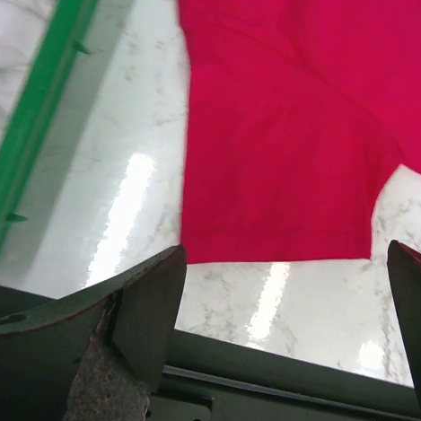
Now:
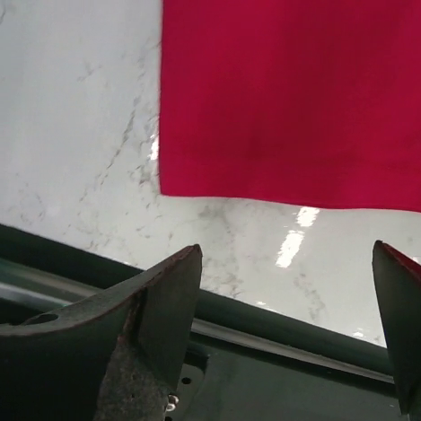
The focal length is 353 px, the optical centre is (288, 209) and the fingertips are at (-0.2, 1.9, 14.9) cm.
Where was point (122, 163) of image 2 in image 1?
[154, 246]
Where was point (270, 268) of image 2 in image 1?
[255, 313]
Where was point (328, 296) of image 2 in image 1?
[298, 331]
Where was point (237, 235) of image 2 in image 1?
[231, 290]
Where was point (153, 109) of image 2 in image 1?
[177, 210]
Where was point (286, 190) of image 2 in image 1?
[261, 252]
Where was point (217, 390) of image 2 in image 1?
out of view
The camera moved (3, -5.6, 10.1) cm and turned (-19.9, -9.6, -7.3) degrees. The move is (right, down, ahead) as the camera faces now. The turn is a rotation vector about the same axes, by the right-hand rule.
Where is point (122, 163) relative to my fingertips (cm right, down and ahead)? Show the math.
In image 1: (154, 246)
Lens distortion: small
Without the rotation = (154, 246) rotated by (19.9, 9.6, 7.3) degrees = (220, 109)
Parallax in x = 220 - 122 = 98 px
Pixels from centre = 220 - 288 = -68 px
Depth = (focal length · move right - pixels from centre · move ahead) / parallax = (353 · 3 - (-68) · 10.1) / 98 = (1059 - (-686.8)) / 98 = 1745.8 / 98 = 17.8 cm
Right of the camera = (x - centre x) · depth / focal length = (122 - 288) · 17.8 / 353 = -8.4 cm
Down from the camera = (y - centre y) · depth / focal length = (163 - 209) · 17.8 / 353 = -2.3 cm
Offset = (right, down, depth) - fingertips = (-8.4, -2.3, 17.8) - (-0.2, 1.9, 14.9) = (-8.2, -4.2, 2.9) cm
Would the fingertips close on that exact spot? no
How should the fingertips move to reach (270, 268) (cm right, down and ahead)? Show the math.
In image 1: (255, 313)
Lens distortion: small
Without the rotation = (255, 313) rotated by (19.9, 9.6, 7.3) degrees = (310, 186)
Parallax in y = 186 - 268 = -82 px
Pixels from centre = 186 - 209 = -23 px
Depth = (focal length · move down - pixels from centre · move ahead) / parallax = (353 · (-5.6) - (-23) · 10.1) / (-82) = (-1976.8 - (-232.3)) / (-82) = -1744.5 / (-82) = 21.3 cm
Right of the camera = (x - centre x) · depth / focal length = (270 - 288) · 21.3 / 353 = -1.1 cm
Down from the camera = (y - centre y) · depth / focal length = (268 - 209) · 21.3 / 353 = 3.6 cm
Offset = (right, down, depth) - fingertips = (-1.1, 3.6, 21.3) - (-0.2, 1.9, 14.9) = (-0.9, 1.7, 6.4) cm
Would the fingertips close on that exact spot? no
